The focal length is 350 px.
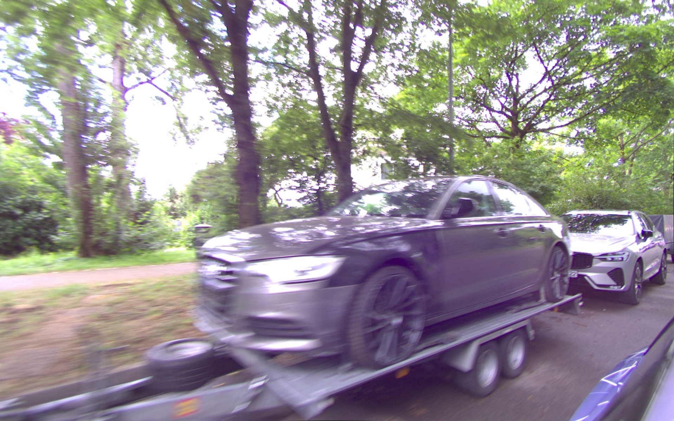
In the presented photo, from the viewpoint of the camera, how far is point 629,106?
1312 cm

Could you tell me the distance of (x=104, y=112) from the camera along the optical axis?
34.2ft

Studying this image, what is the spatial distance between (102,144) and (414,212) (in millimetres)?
11113

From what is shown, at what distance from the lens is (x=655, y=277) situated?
7.85 m

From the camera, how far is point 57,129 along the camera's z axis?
10.1m

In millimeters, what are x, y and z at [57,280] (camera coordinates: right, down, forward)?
(-5397, 1401, 6830)

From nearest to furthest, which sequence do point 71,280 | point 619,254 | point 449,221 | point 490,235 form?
point 449,221 → point 490,235 → point 619,254 → point 71,280

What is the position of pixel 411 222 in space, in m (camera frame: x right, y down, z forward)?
(0.58, 0.11, 2.58)

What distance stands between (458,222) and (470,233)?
0.40 ft

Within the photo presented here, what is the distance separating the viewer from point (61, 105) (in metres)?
10.0

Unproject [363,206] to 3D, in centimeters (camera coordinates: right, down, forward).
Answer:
(31, 0, 347)

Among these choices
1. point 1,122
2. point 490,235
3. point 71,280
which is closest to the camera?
point 490,235

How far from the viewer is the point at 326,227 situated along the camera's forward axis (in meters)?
2.40

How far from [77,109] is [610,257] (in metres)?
13.5

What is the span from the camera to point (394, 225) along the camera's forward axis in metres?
2.44

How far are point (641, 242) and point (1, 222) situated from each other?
23.0 m

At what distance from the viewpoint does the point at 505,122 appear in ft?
56.4

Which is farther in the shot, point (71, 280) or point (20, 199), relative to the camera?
point (20, 199)

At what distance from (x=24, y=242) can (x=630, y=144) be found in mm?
32105

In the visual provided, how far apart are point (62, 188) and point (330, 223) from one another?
37.2ft

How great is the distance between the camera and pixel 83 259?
9.58m

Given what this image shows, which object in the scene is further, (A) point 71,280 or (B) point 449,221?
(A) point 71,280
